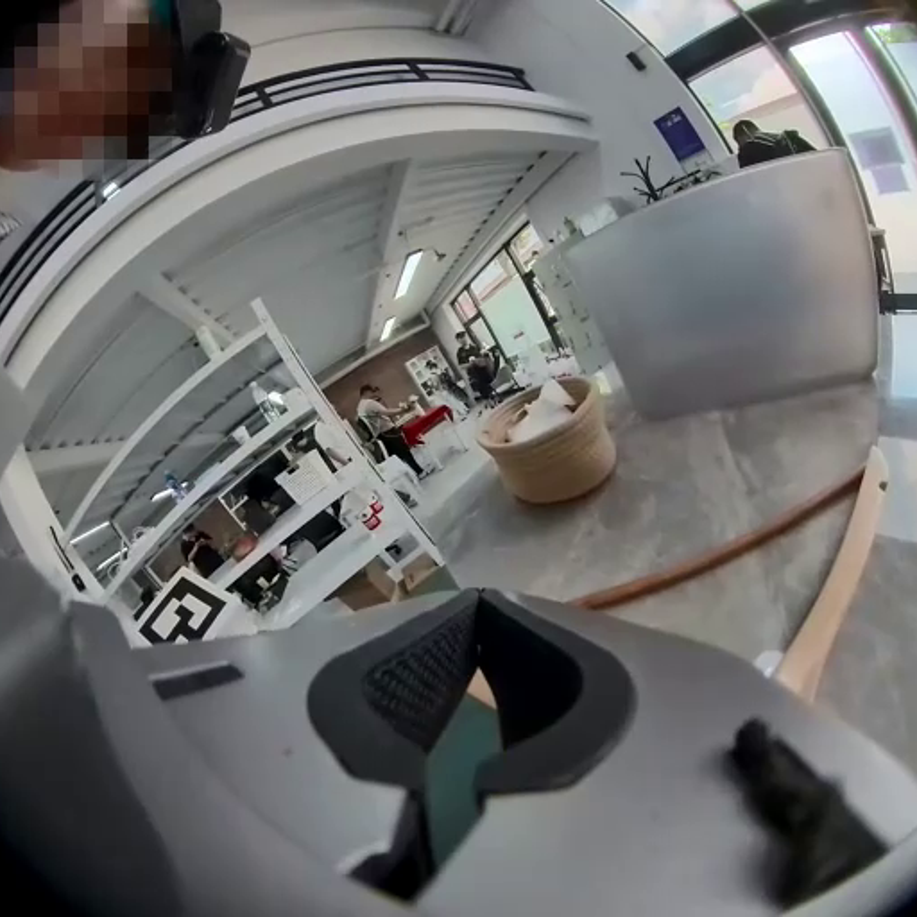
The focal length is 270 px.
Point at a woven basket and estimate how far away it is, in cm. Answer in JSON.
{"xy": [565, 462], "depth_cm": 25.2}
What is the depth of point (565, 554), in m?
0.23
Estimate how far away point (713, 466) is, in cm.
20.8
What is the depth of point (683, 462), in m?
0.24
